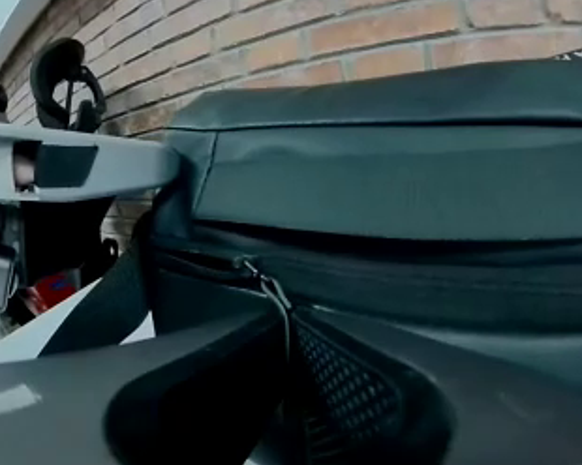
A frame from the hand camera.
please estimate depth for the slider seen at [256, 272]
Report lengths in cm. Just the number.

12.4

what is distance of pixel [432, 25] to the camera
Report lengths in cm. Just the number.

30.1

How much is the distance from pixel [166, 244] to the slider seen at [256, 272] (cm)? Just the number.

5.7

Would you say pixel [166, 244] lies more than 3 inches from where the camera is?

yes

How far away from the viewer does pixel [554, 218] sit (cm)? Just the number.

6.4

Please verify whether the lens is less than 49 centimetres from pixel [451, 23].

yes

